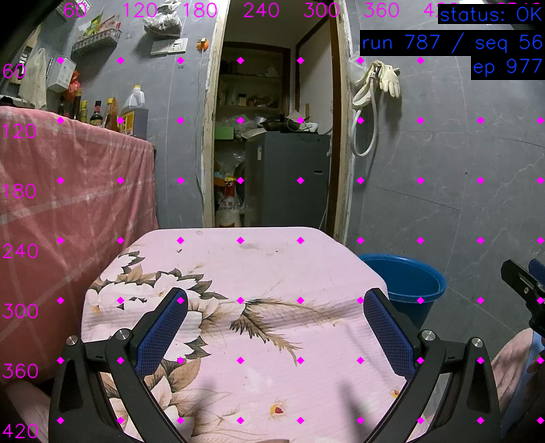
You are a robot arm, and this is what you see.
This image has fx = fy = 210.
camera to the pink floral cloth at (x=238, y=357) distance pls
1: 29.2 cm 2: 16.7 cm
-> 2: 16.7 cm
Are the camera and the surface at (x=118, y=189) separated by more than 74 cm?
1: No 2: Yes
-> 1: No
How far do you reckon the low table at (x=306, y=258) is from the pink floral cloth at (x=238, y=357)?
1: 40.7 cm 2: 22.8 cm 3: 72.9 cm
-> 2: 22.8 cm
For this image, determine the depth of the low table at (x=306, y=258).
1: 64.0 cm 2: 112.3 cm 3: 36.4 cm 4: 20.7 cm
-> 3: 36.4 cm
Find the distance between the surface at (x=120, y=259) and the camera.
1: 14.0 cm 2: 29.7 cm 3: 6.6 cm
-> 2: 29.7 cm
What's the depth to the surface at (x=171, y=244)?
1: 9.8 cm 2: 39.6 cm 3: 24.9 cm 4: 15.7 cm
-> 2: 39.6 cm
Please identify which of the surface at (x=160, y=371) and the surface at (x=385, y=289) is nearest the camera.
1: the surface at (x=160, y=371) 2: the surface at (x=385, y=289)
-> 1: the surface at (x=160, y=371)
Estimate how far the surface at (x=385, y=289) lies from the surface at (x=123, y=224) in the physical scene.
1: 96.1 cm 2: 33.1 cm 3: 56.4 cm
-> 3: 56.4 cm
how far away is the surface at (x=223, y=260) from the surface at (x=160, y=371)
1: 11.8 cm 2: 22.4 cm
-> 2: 22.4 cm
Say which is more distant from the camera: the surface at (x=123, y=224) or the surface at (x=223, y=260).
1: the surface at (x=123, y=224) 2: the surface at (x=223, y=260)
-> 1: the surface at (x=123, y=224)
